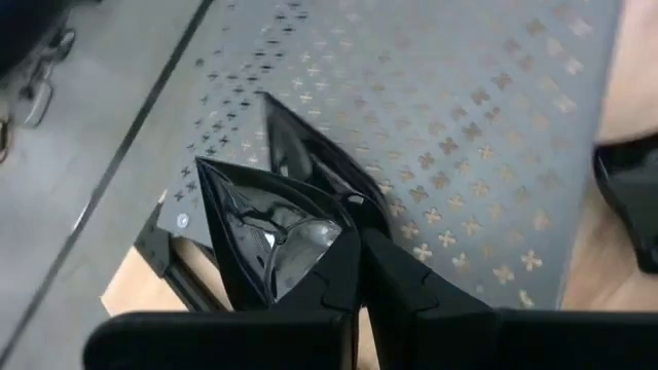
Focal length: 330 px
Q1. Give me the depth of the spot at pixel (442, 66).
A1. ~6.2 in

Q2. Work out whether the spot at pixel (342, 221) or the spot at pixel (96, 187) is the more distant one.
A2. the spot at pixel (96, 187)

Q3. The spot at pixel (431, 266) from the spot at pixel (342, 221), distance?
A3. ~1.9 in

Q4. Let me check the distance from the spot at pixel (163, 24) to the spot at pixel (96, 187).
A4. ~40.1 in

Q5. What's the z-distance of the spot at pixel (637, 192) from the camera?
A5. ~8.5 in

Q6. What's the 3D distance the spot at pixel (144, 15) to the spot at pixel (637, 192)?
A6. ~97.2 in

Q7. Which of the spot at pixel (144, 15) and the spot at pixel (431, 266) is the camera farther from?
A7. the spot at pixel (144, 15)

Q8. Give me the range from the camera to the spot at pixel (163, 24).
A8. ~75.3 in

